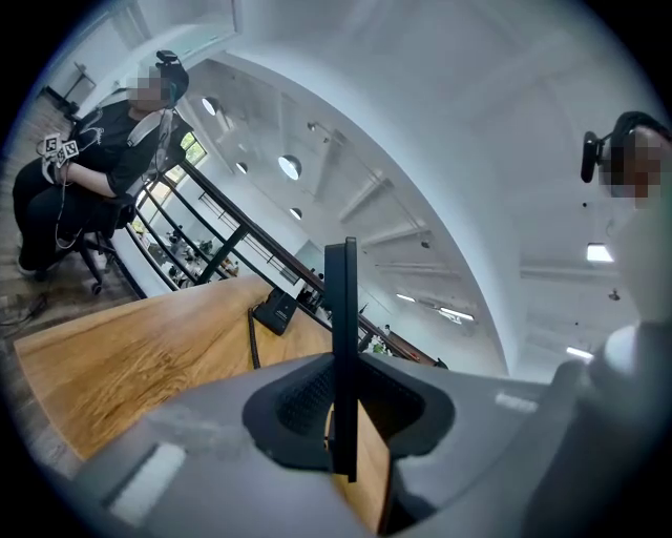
> Between the point at (276, 330) and the handset at (338, 306), what's closest to the camera?
[A] the point at (276, 330)
[B] the handset at (338, 306)
[B]
> Looking at this photo, is the point at (329, 288) or the point at (408, 192) farther from where the picture was taken?
[A] the point at (408, 192)
[B] the point at (329, 288)
[A]
> Find the distance between the point at (477, 278) and the camera.
[A] 30.4 inches
[B] 58.5 inches
[B]
> What depth would a depth sensor at the camera report for the point at (245, 359)?
[A] 18.8 inches
[B] 11.1 inches
[B]
